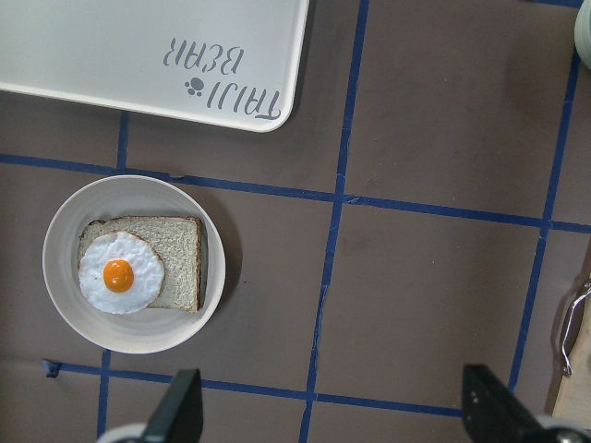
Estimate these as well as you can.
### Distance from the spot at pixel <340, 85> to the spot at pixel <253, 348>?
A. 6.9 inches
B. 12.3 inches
B.

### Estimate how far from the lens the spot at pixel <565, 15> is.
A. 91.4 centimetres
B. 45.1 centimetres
B.

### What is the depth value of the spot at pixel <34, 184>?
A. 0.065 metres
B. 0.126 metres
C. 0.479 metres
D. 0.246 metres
C.

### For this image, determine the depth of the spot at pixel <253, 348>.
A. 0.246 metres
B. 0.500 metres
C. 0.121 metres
B.

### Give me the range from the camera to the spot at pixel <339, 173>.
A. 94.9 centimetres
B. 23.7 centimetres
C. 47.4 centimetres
C.

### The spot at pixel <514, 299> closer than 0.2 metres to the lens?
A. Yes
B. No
B.

